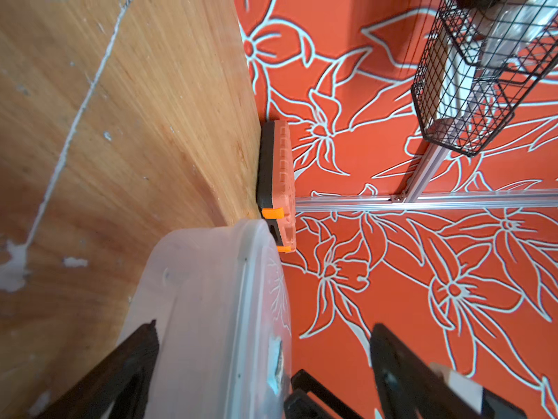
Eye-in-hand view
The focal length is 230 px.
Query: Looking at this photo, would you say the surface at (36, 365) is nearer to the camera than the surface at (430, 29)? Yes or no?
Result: yes
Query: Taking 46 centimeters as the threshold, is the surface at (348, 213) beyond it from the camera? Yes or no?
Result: yes
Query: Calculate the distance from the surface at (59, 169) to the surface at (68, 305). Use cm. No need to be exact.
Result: It's about 5 centimeters.
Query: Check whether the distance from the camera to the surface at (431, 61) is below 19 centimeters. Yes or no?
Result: no
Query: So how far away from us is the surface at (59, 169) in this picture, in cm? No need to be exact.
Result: Around 8 centimeters.
